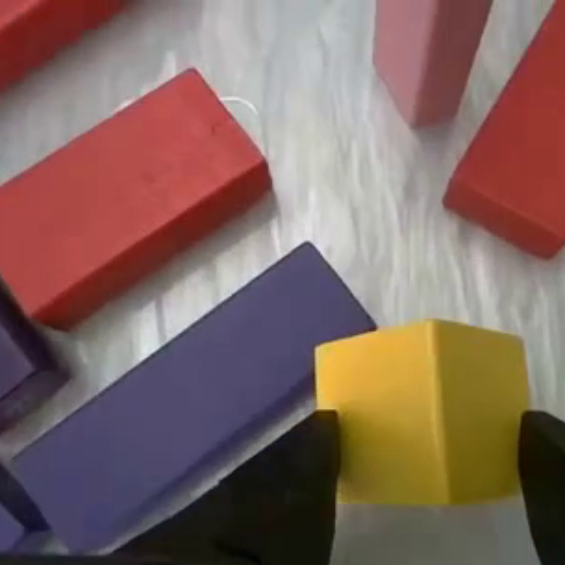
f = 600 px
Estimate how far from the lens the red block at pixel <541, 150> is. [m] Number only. 0.121
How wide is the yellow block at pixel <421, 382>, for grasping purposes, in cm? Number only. 3.3
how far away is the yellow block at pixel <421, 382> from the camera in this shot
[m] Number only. 0.094
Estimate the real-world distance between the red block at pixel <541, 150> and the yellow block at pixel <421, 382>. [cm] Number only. 6.0
